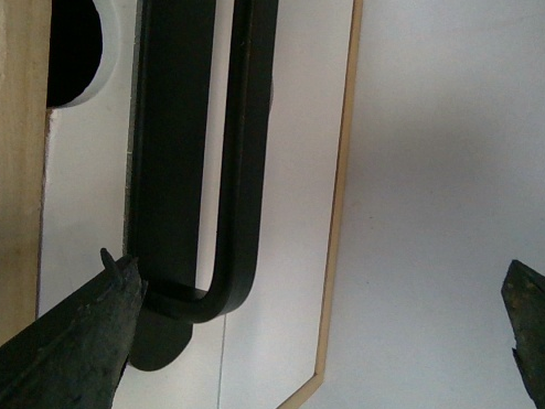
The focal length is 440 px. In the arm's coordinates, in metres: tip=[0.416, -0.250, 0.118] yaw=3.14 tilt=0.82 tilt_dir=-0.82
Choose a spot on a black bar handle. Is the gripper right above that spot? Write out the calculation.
Black bar handle: pixel (243, 108)
Going straight down, the gripper lands at: (474, 238)
Error right in the picture ≈ -0.026 m
Error up in the picture ≈ 0.042 m
Picture right, in the arm's axes = (cos(yaw), sin(yaw)) = (cos(3.14), sin(3.14)) = (-1.000, 0.002)
Picture up, in the arm's axes = (-sin(yaw), cos(yaw)) = (-0.002, -1.000)
Move = error right × picture right + error up × picture up = -0.026 × (-1.000, 0.002) + 0.042 × (-0.002, -1.000) = (0.026, -0.042) m
New position = tip + move = (0.416, -0.250) + (0.026, -0.042) = (0.442, -0.292) m
Length of the move = √(0.026² + (-0.042)²) = 0.049 m
Lined up (within 0.02 m)? 0.049 ≥ 0.02, so no
